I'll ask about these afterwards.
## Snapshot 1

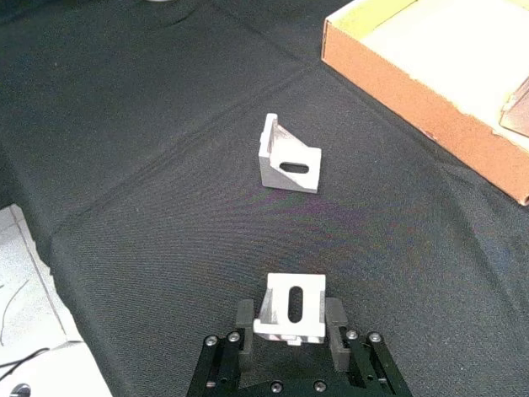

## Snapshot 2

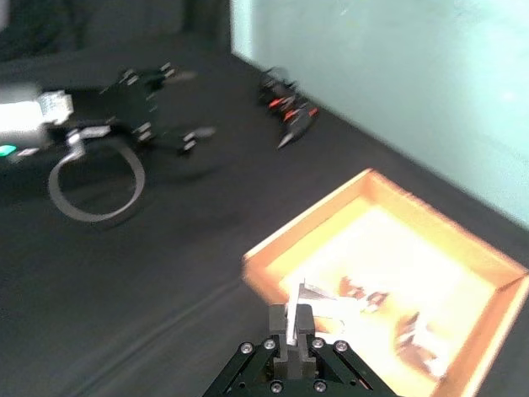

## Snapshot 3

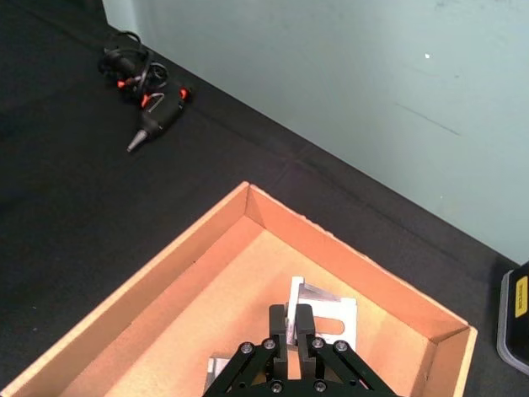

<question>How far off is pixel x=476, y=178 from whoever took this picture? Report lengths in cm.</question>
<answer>~55.8 cm</answer>
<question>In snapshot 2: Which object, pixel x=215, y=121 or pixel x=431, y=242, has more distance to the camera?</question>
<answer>Pixel x=215, y=121</answer>
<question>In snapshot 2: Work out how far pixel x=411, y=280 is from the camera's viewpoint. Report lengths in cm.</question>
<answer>~34.8 cm</answer>
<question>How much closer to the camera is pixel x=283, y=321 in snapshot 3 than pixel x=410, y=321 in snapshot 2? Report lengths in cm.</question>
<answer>14.2 cm</answer>
